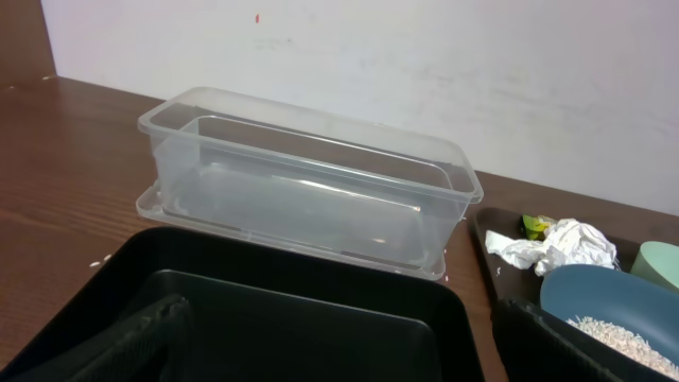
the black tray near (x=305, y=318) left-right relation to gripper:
left
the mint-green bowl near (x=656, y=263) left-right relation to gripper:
right
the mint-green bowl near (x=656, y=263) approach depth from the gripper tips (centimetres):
23
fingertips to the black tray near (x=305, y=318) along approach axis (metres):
0.14
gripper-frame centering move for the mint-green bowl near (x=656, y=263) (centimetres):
right: 34 and down: 16
